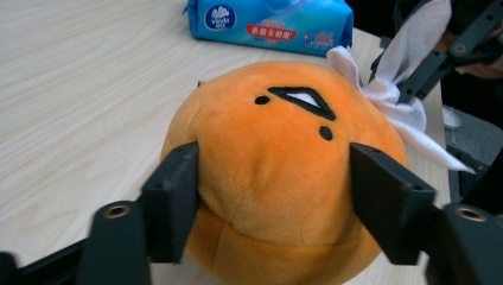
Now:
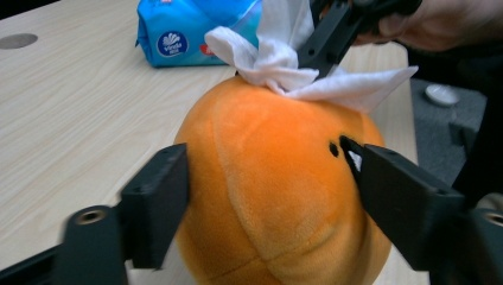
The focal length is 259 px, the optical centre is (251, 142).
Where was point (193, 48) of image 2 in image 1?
[240, 25]
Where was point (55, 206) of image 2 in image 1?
[100, 157]
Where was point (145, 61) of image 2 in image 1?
[187, 30]
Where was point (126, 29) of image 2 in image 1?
out of view
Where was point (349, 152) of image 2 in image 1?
moved
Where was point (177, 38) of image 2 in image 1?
[226, 13]
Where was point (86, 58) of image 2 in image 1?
[126, 17]
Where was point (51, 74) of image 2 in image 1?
[92, 27]
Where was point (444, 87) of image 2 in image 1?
[447, 110]
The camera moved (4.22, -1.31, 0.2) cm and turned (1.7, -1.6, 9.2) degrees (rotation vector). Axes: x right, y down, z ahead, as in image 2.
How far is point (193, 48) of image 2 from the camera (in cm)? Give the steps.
In image 1: (240, 25)
Lens distortion: small
With the camera's turn undone = (240, 25) rotated by (-1.7, 1.6, -9.2) degrees = (230, 37)
Disparity in x = 230 - 193 = 37 px
Pixels from centre = 230 - 251 = -21 px
Depth = (focal length · move right - pixels from centre · move ahead) / disparity = (259 · 4.22 - (-21) · 0.2) / 37 = (1092.98 - (-4.2)) / 37 = 1097.18 / 37 = 29.7 cm
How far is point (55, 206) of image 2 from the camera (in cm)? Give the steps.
In image 1: (100, 157)
Lens distortion: small
With the camera's turn undone = (100, 157) rotated by (-1.7, 1.6, -9.2) degrees = (114, 188)
Disparity in x = 114 - 55 = 59 px
Pixels from centre = 114 - 251 = -137 px
Depth = (focal length · move right - pixels from centre · move ahead) / disparity = (259 · 4.22 - (-137) · 0.2) / 59 = (1092.98 - (-27.4)) / 59 = 1120.38 / 59 = 19.0 cm
